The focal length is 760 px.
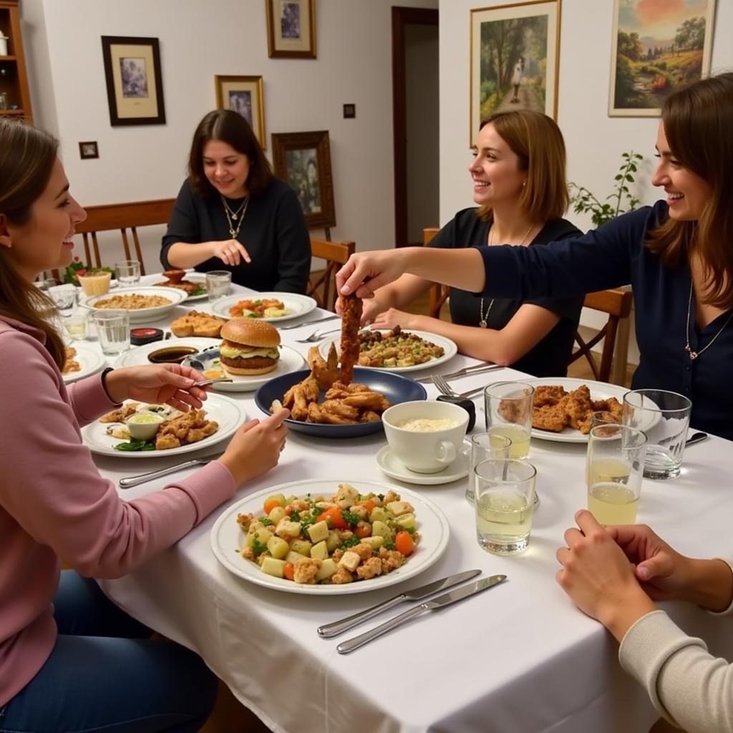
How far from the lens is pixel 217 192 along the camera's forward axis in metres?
3.45

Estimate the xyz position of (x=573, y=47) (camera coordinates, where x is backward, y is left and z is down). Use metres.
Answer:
(-4.48, -1.23, -1.89)

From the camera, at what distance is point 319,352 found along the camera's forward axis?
2.03 metres

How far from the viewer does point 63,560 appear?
1131 mm

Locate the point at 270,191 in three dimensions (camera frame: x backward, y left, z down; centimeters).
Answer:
(-340, 43, -79)

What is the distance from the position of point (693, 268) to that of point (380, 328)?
0.88 m

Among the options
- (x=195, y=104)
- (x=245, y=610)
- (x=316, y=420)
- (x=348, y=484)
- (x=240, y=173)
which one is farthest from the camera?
(x=195, y=104)

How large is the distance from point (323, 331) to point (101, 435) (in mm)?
920

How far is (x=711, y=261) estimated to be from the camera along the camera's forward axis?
1.74m

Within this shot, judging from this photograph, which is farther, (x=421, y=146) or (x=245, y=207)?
(x=421, y=146)

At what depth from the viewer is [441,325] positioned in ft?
7.36

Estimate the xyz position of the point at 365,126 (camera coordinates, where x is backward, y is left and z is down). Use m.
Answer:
(-6.68, 0.01, -2.12)

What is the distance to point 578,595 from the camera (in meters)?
1.01

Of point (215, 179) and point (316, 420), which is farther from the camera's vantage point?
point (215, 179)

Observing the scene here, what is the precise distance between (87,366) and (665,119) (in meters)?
1.56

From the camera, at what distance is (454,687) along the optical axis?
0.87 metres

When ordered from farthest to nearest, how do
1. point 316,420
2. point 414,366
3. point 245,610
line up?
1. point 414,366
2. point 316,420
3. point 245,610

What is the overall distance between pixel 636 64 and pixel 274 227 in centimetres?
228

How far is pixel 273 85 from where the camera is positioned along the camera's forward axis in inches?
238

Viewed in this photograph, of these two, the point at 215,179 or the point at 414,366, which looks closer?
the point at 414,366

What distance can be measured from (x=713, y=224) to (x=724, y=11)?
2.65 m

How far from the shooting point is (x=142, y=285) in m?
3.03

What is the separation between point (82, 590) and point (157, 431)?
0.37 meters
